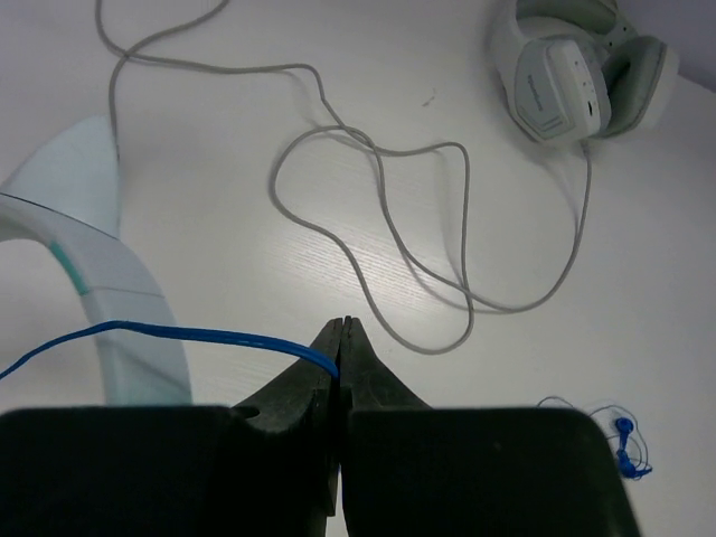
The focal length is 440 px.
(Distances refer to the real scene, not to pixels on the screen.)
pixel [286, 251] / pixel [157, 189] distance ... 12.6 cm
pixel [518, 358] camera depth ... 45.5 cm
z offset pixel [421, 34] from pixel [157, 189] ... 9.7 cm
